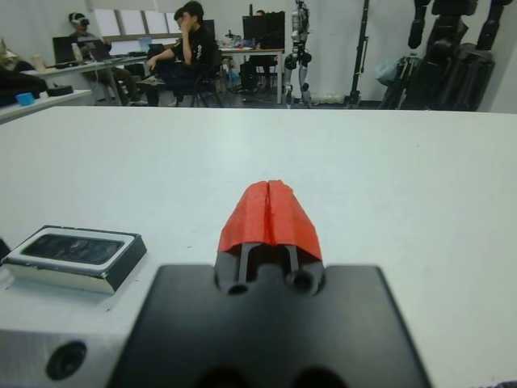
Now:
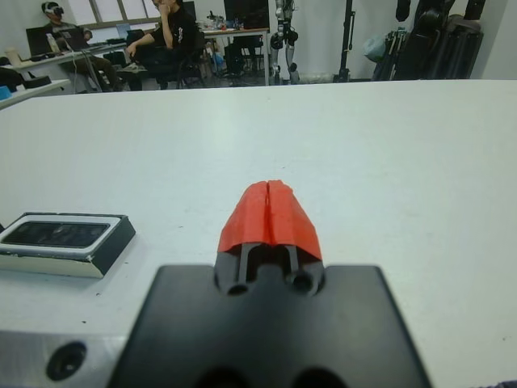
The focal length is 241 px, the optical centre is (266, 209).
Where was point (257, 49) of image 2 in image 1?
[271, 68]
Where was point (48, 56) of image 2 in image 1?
[71, 65]
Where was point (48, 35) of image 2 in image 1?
[73, 44]
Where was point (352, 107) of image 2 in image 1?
[360, 134]
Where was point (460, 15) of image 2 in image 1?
[472, 44]
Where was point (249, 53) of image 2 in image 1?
[263, 71]
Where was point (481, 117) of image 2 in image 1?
[487, 152]
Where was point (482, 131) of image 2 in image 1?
[486, 166]
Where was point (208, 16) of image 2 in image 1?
[227, 35]
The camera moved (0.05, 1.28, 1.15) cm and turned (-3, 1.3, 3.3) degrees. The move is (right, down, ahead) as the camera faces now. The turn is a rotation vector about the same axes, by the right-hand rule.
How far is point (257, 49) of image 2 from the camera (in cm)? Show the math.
Match in image 1: (271, 68)
Lens distortion: small
With the camera's turn undone = (271, 68) rotated by (3, -1.3, -3.3) degrees = (257, 51)
Shift in y = 51 − 49 = 2 px, too small to triangulate
Estimated depth ≈ 292.4 cm
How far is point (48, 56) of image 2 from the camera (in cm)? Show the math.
Match in image 1: (71, 65)
Lens distortion: too large to triangulate
Estimated depth ≈ 200.7 cm
